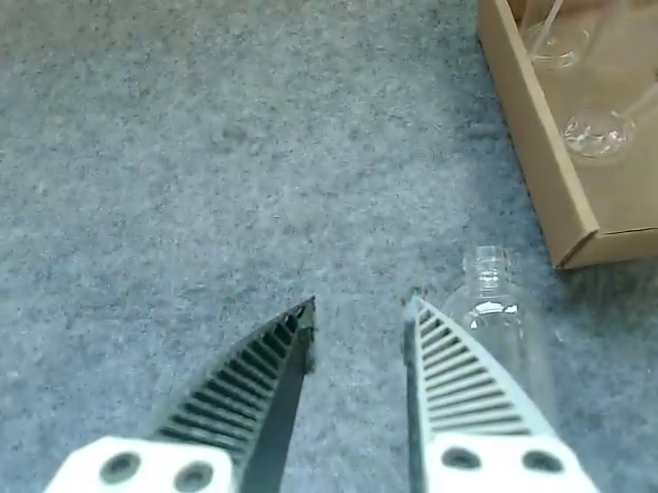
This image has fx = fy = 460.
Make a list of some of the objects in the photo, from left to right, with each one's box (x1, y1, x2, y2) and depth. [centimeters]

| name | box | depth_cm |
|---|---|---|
| clear plastic bottle | [441, 246, 558, 428] | 21.1 |
| brown cardboard box | [478, 0, 658, 268] | 17.5 |
| clear glass flask | [519, 0, 589, 70] | 25.4 |
| clear glass flask | [562, 0, 658, 165] | 23.9 |

